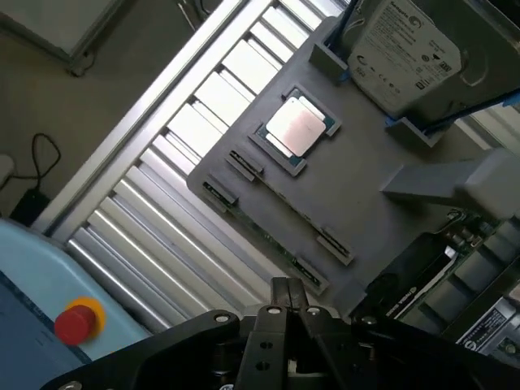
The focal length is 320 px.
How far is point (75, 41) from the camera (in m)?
1.02
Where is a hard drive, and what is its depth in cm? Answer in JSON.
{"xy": [406, 49], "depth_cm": 20.0}
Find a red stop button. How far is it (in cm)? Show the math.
Position in the image: (77, 321)
Edges: (63, 312), (88, 336)
Span in the image = √((88 − 63)² + (336 − 312)²) = 35 px
Actual span ≈ 2.8 cm
Distance from the camera = focal length × actual span / span in the image = 320 × 2.8 / 35 = 25.6 cm
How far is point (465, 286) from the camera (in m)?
0.30
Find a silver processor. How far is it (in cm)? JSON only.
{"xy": [296, 126], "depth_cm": 28.0}
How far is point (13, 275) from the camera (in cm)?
27.2
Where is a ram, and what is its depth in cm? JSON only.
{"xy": [266, 233], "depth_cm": 30.0}
